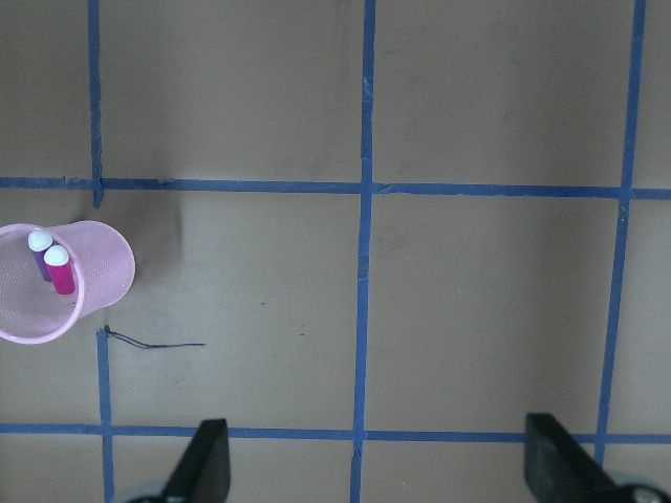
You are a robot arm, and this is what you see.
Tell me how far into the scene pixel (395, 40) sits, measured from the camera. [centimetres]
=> Somewhere near 42.6 centimetres.
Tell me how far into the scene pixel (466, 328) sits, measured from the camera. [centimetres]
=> Somewhere near 46.1 centimetres.
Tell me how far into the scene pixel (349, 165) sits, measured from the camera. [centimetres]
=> Somewhere near 44.0 centimetres.
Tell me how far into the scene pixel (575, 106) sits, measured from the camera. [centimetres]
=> Somewhere near 43.3 centimetres.
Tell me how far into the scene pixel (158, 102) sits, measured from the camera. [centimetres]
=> Somewhere near 43.4 centimetres.
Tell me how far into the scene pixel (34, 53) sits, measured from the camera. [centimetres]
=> Somewhere near 42.9 centimetres.
